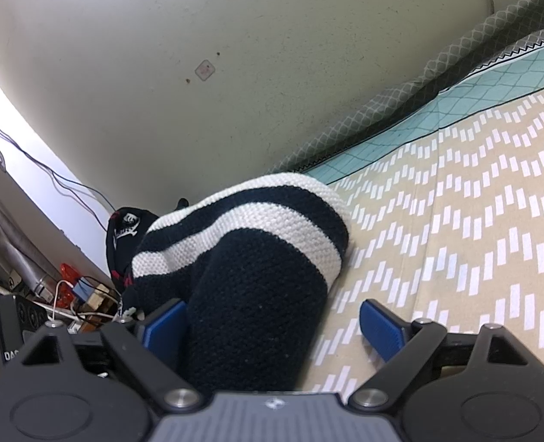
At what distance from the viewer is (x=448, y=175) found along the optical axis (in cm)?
17.6

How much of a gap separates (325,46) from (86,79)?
1.584 feet

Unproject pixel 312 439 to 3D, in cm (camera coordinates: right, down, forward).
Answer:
(0.7, 3.6, 4.3)

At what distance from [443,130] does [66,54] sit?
692mm

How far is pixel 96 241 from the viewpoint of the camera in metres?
0.812

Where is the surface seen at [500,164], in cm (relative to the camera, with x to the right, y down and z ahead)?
(12.8, -3.2, 14.2)

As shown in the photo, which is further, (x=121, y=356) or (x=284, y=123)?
(x=284, y=123)

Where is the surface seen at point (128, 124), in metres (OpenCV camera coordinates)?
(-0.271, -0.183, 0.538)

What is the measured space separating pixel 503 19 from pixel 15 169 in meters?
1.151

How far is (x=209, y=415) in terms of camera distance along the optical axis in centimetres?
4.9

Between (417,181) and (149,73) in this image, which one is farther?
(149,73)

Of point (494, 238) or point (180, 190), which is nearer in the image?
point (494, 238)

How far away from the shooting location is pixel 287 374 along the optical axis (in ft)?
0.399

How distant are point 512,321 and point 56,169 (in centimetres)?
104.4

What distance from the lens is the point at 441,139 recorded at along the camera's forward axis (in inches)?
8.48

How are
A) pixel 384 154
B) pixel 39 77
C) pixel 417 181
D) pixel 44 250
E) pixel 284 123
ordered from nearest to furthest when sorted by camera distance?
pixel 417 181 < pixel 384 154 < pixel 284 123 < pixel 39 77 < pixel 44 250

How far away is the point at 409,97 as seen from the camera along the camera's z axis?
296 millimetres

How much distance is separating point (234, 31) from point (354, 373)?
1.277 feet

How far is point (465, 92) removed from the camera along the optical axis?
0.237 metres

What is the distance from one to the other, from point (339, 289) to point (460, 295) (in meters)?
0.076

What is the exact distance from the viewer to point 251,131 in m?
0.439

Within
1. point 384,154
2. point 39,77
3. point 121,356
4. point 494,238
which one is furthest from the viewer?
point 39,77

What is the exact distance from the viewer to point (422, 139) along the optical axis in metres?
0.240
